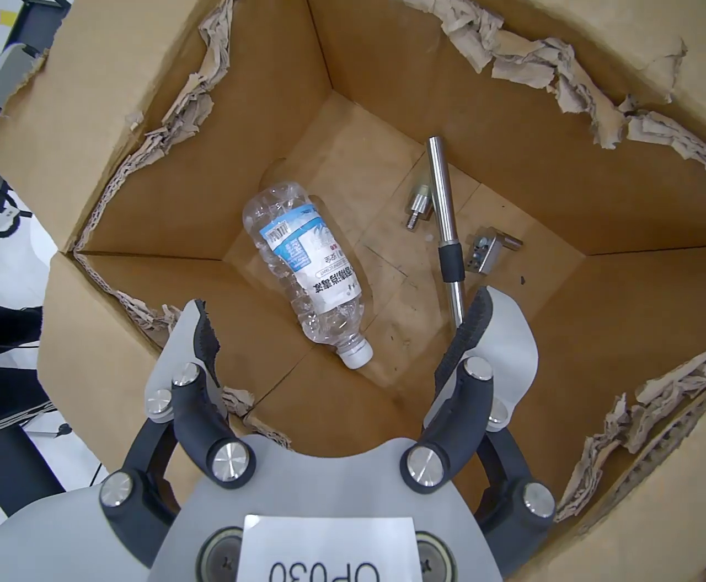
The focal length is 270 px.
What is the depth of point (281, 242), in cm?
22.7
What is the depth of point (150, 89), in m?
0.141
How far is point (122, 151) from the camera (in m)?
0.147
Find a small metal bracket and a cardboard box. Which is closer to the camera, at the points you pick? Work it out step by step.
Small metal bracket: pixel (488, 241), depth: about 23.1 cm
Cardboard box: pixel (138, 150), depth: about 15.4 cm
Comparison: 15.4 < 23.1
Closer to the camera: cardboard box
